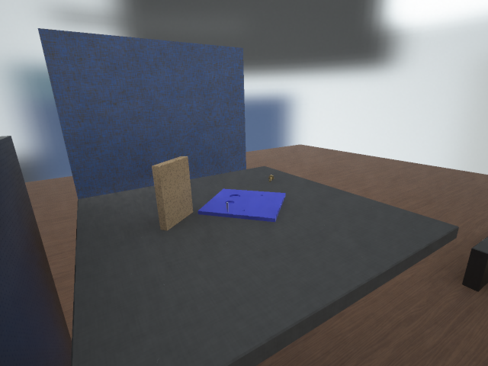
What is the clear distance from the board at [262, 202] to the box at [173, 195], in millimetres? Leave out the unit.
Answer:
18
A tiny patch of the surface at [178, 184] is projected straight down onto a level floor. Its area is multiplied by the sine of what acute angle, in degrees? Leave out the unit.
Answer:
0
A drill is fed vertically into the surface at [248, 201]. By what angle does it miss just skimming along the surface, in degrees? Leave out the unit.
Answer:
90
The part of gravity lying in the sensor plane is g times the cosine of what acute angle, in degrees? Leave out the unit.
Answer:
17
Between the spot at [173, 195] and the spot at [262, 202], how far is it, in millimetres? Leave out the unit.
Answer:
239
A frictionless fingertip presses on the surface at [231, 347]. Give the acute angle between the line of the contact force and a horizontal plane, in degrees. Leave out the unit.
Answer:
90
